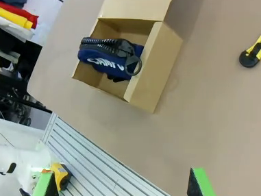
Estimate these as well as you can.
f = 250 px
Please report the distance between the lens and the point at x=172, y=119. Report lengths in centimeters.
~51.2 centimeters

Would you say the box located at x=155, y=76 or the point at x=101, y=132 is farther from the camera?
the point at x=101, y=132

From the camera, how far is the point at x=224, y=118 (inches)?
~17.1 inches

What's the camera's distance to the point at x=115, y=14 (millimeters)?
~609 millimeters

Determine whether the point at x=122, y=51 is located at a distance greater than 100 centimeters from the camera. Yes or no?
no

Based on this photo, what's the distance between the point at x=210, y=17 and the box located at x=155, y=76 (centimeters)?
~18.2 centimeters

